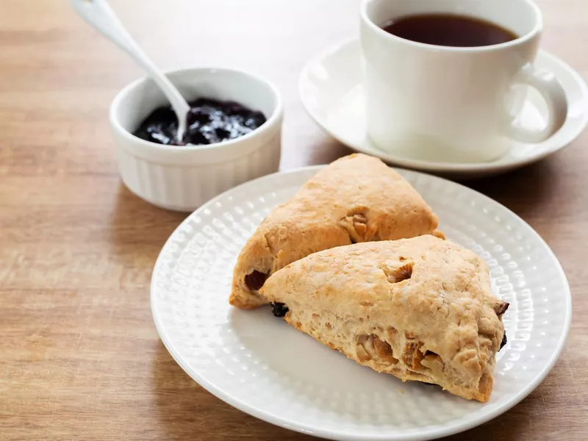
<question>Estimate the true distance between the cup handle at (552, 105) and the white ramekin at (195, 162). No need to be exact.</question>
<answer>The distance is about 19 centimeters.</answer>
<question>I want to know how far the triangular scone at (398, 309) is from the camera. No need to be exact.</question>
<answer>About 43 centimeters.</answer>
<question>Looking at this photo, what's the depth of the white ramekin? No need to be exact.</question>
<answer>The depth is 54 centimeters.</answer>
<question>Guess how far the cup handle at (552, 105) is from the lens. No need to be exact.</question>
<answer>54 centimeters.</answer>
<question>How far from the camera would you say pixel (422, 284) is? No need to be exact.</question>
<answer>Maybe 44 centimeters.</answer>
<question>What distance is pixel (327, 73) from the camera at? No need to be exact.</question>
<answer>Somewhere near 63 centimeters.</answer>
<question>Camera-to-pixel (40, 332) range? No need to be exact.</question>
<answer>About 49 centimeters from the camera.</answer>
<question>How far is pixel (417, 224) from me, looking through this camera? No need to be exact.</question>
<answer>49 centimeters or so.</answer>
